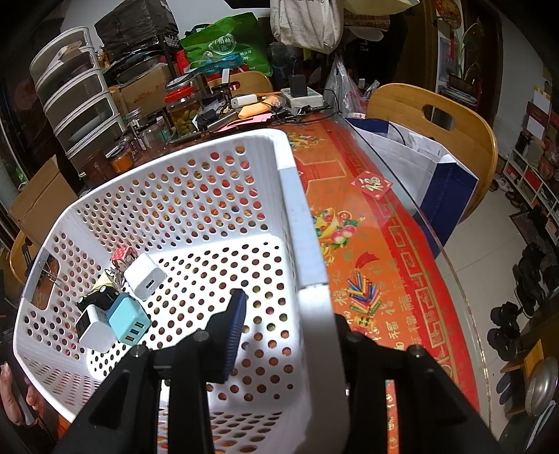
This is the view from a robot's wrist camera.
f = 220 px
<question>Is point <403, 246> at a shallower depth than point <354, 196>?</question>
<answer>yes</answer>
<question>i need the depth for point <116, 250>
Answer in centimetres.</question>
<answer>about 23.8 cm</answer>
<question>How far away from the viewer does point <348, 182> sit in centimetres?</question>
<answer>about 29.9 cm</answer>
